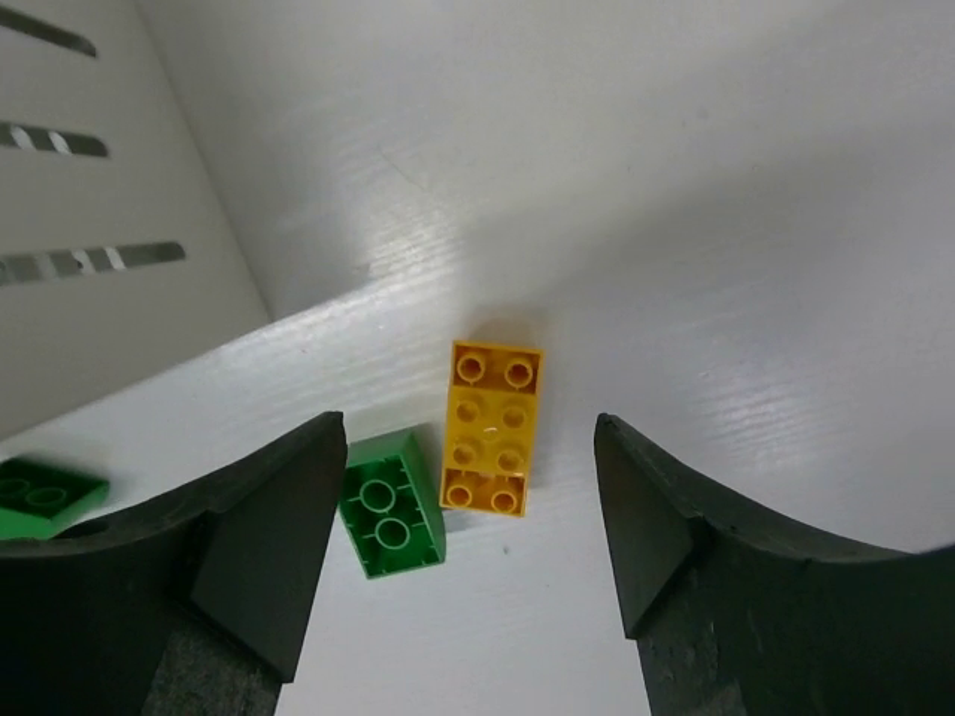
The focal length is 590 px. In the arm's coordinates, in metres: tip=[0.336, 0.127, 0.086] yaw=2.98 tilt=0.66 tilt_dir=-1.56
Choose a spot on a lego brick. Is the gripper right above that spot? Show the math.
Lego brick: pixel (390, 507)
Going straight down, the gripper lands at: (496, 373)
Offset right in the picture ~ -0.040 m
Offset up in the picture ~ -0.053 m
Picture right, in the arm's axes = (cos(yaw), sin(yaw)) = (cos(2.98), sin(2.98)) = (-0.987, 0.161)
Picture up, in the arm's axes = (-sin(yaw), cos(yaw)) = (-0.161, -0.987)
Move = offset right * picture right + offset up * picture up = -0.040 * (-0.987, 0.161) + (-0.053) * (-0.161, -0.987) = (0.048, 0.046) m
Target = tip + move = (0.336, 0.127) + (0.048, 0.046) = (0.384, 0.173) m
Length of the move = sqrt(0.048**2 + 0.046**2) = 0.066 m
Lined up (within 0.02 m)? 0.066 >= 0.02, so no
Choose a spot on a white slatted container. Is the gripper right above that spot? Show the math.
White slatted container: pixel (94, 316)
Going straight down, the gripper lands at: (496, 373)
Offset right in the picture ~ -0.090 m
Offset up in the picture ~ 0.029 m
Picture right, in the arm's axes = (cos(yaw), sin(yaw)) = (cos(2.98), sin(2.98)) = (-0.987, 0.161)
Picture up, in the arm's axes = (-sin(yaw), cos(yaw)) = (-0.161, -0.987)
Move = offset right * picture right + offset up * picture up = -0.090 * (-0.987, 0.161) + 0.029 * (-0.161, -0.987) = (0.084, -0.043) m
Target = tip + move = (0.336, 0.127) + (0.084, -0.043) = (0.420, 0.084) m
Length of the move = sqrt(0.084**2 + (-0.043)**2) = 0.094 m
Lined up (within 0.02 m)? 0.094 >= 0.02, so no
